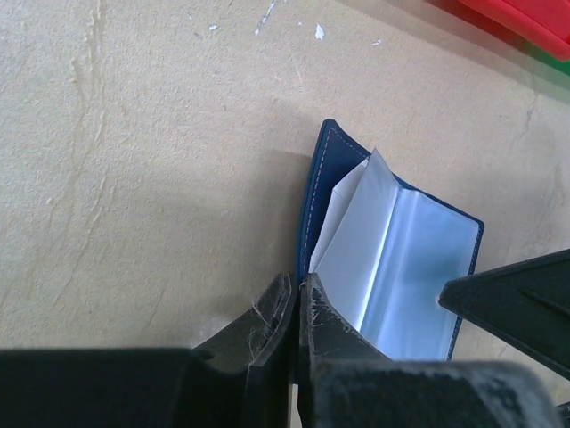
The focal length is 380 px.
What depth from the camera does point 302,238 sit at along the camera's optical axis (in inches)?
5.79

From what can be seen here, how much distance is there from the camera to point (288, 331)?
0.308 ft

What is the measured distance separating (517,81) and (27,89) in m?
0.290

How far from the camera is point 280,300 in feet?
0.359

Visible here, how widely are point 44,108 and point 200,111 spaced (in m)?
0.053

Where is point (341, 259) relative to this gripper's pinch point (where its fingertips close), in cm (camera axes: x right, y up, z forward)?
(1.8, 0.7, 1.3)

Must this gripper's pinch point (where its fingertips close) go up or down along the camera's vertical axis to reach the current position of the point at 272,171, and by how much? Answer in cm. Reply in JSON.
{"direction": "up", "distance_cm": 4.6}

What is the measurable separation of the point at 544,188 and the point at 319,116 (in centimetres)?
21.5

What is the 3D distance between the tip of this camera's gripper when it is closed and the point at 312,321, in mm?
54

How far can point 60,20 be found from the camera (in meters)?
0.138

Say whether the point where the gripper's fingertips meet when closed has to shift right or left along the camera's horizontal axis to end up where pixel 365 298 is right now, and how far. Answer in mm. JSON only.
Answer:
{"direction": "right", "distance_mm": 34}

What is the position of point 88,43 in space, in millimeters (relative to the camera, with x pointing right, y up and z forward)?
(-70, 61, 142)

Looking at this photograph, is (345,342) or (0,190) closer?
(345,342)

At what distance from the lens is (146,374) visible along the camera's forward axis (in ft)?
0.108

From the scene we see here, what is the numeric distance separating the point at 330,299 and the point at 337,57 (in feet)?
0.388

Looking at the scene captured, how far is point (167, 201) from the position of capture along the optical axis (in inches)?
6.18

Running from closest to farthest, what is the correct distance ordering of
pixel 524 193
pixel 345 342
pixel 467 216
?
pixel 345 342 < pixel 467 216 < pixel 524 193

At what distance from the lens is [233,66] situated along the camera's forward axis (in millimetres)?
167

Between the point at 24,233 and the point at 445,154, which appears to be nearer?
the point at 24,233

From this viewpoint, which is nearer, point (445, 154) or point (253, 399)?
point (253, 399)

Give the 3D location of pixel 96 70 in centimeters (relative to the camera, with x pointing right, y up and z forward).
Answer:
(-6.7, 5.1, 14.4)

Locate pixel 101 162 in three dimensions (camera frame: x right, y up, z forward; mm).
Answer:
(-67, 19, 146)

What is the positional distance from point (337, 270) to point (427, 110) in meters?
0.123

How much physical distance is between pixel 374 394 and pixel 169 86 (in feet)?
0.493

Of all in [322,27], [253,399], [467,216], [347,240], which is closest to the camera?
[253,399]

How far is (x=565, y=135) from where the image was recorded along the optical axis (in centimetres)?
29.7

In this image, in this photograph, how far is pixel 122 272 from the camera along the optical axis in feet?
0.493
